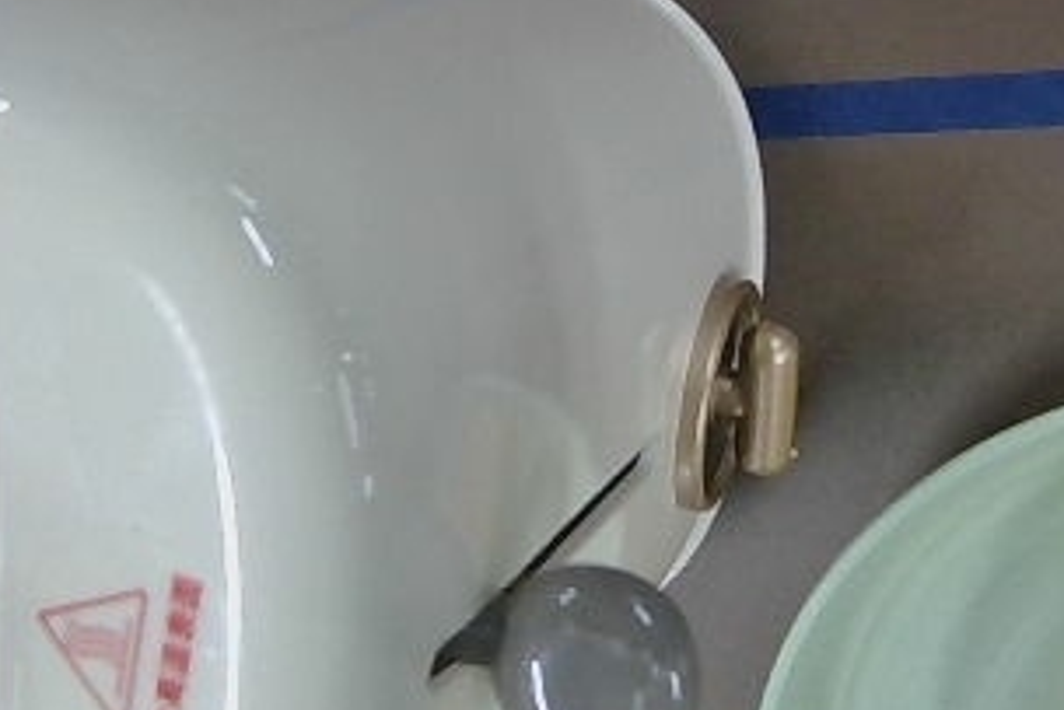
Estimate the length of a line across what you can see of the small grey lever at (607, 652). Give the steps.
Real size ≈ 2.3 cm
Edge pixels: (490, 669), (695, 640)
Size in the image = sqrt((695 - 490)^2 + (669 - 640)^2) = 207 px
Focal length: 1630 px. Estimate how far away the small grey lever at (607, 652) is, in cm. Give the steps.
Depth = focal length * real size / size in the image = 1630 * 2.3 / 207 = 18.1 cm
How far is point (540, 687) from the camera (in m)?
0.176
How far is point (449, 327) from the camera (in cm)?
18.0
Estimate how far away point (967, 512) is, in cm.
29.4
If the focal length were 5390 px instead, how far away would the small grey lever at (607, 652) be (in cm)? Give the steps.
Depth = focal length * real size / size in the image = 5390 * 2.3 / 207 = 59.9 cm
